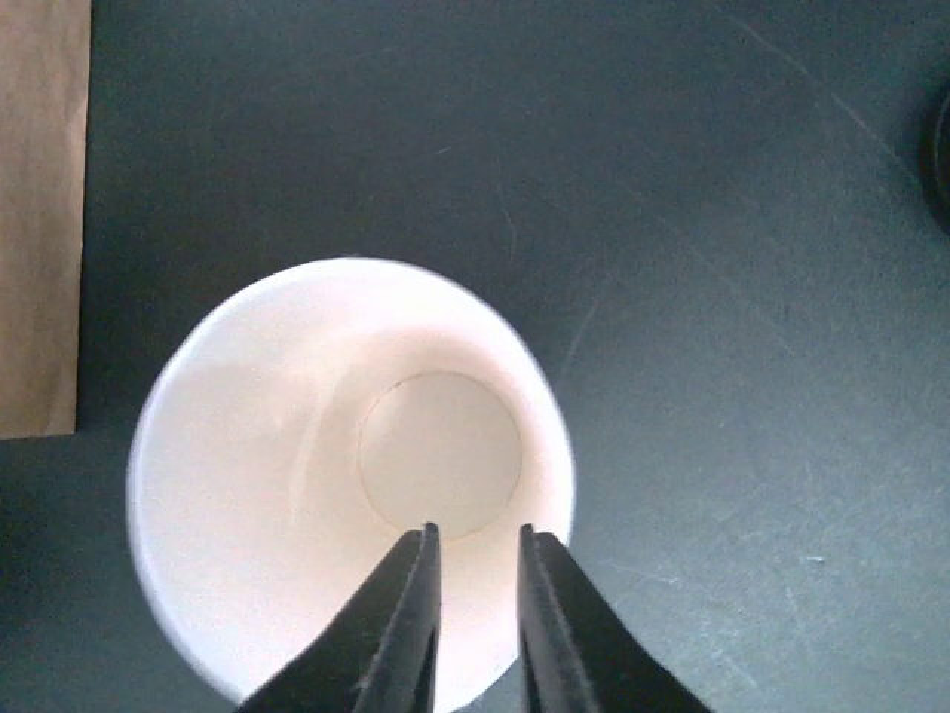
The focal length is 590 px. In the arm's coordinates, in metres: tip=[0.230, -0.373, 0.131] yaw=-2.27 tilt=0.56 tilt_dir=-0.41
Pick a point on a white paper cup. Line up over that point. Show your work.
White paper cup: at (354, 401)
Where the gripper would land: (536, 485)
Offset right in the picture ≈ -0.057 m
Offset up in the picture ≈ 0.028 m
Picture right, in the arm's axes = (cos(yaw), sin(yaw)) = (cos(-2.27), sin(-2.27)) = (-0.644, -0.765)
Picture up, in the arm's axes = (-sin(yaw), cos(yaw)) = (0.765, -0.644)
Move = offset right × picture right + offset up × picture up = -0.057 × (-0.644, -0.765) + 0.028 × (0.765, -0.644) = (0.058, 0.026) m
New position = tip + move = (0.230, -0.373) + (0.058, 0.026) = (0.288, -0.347) m
Distance to move = √(0.058² + 0.026²) = 0.064 m
Lined up already (within 0.02 m)? 0.064 ≥ 0.02, so no
